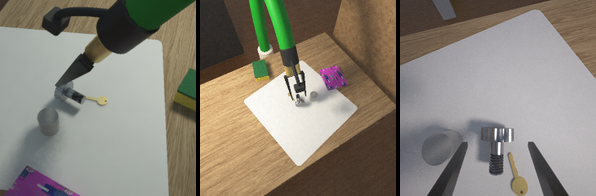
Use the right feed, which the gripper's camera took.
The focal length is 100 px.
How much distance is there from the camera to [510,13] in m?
0.233

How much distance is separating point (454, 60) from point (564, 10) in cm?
27.2

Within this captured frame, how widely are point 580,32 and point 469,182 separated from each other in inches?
13.66

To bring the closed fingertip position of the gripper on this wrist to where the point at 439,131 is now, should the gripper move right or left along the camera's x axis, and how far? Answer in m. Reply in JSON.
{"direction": "left", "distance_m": 0.101}

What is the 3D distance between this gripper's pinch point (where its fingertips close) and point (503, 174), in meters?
0.089

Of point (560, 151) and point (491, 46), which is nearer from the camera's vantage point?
point (560, 151)

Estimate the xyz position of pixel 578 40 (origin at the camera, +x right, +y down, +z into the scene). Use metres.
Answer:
(0.165, -0.118, 0.205)

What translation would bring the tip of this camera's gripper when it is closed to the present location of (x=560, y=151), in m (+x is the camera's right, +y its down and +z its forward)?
(0.098, 0.038, 0.056)

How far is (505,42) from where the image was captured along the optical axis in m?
0.213

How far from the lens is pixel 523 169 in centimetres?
15.3

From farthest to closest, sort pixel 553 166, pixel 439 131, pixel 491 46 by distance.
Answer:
pixel 491 46, pixel 439 131, pixel 553 166

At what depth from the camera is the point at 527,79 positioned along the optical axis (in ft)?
0.620

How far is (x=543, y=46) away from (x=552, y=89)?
9.3 centimetres

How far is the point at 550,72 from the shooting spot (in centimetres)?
19.0

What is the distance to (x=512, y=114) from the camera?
0.572ft

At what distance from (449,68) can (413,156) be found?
6.59 inches

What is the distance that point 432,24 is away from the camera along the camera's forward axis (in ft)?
4.930

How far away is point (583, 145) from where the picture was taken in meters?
0.156

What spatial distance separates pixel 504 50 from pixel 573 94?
0.155 m

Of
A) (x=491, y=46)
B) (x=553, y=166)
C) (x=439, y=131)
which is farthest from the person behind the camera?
(x=491, y=46)

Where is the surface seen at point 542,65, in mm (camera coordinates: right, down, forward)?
(86, -63, 194)

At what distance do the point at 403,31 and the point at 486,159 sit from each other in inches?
88.40

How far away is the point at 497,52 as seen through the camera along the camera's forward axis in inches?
8.17

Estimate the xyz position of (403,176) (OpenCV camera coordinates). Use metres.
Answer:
(-0.150, 0.125, 0.159)

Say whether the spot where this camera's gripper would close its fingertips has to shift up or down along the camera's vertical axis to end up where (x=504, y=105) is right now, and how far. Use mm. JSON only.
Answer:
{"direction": "up", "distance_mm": 33}
